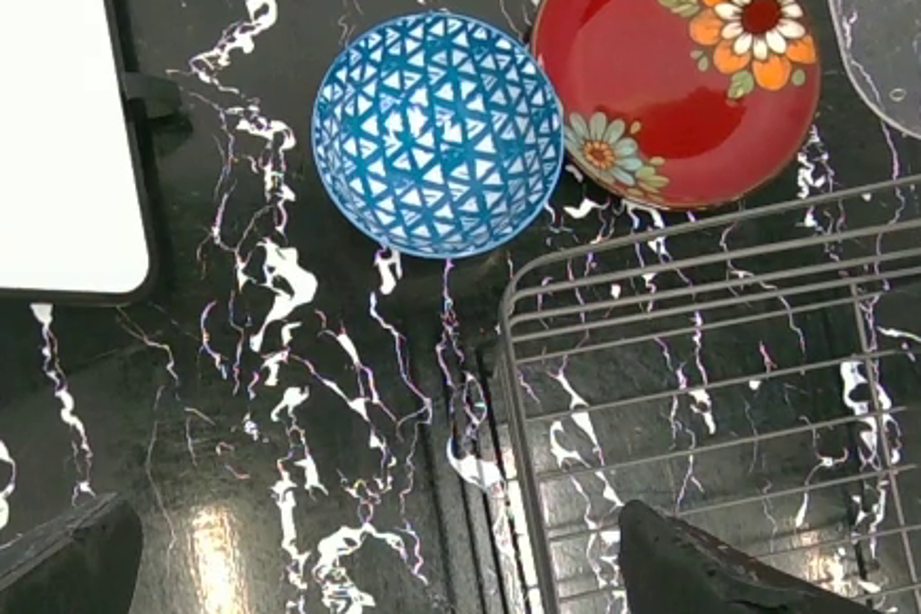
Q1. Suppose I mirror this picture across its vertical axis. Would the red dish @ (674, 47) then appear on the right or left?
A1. Left

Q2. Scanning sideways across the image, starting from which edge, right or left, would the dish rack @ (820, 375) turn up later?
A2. Left

